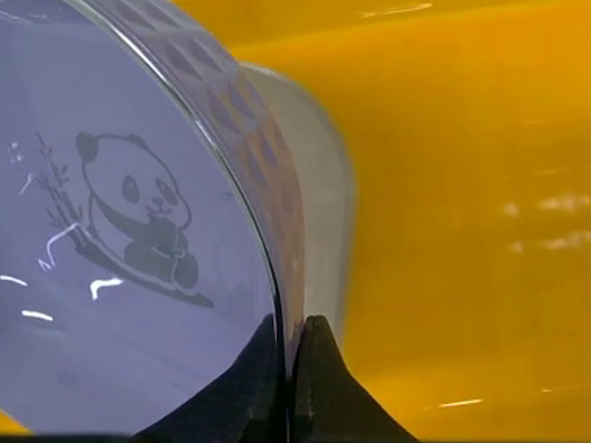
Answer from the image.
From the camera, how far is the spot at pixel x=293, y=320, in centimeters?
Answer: 12 cm
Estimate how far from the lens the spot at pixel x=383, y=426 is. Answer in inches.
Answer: 3 in
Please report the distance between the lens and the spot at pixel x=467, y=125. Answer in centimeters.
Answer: 29 cm
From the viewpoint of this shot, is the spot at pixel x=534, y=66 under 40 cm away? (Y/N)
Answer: Y
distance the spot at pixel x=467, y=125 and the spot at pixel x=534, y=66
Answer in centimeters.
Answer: 4 cm
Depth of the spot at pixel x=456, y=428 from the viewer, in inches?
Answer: 11 in
